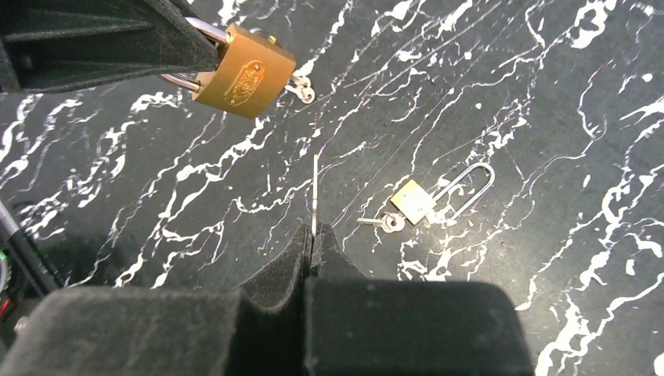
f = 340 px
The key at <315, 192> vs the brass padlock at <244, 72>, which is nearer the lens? The brass padlock.
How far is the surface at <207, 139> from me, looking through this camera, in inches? ~14.0 in.
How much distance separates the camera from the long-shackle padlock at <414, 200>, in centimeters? ~28.3 cm.
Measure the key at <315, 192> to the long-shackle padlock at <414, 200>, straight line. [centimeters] ~8.9 cm.
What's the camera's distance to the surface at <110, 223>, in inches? ~14.5 in.
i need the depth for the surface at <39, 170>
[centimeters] ~40.6 cm.
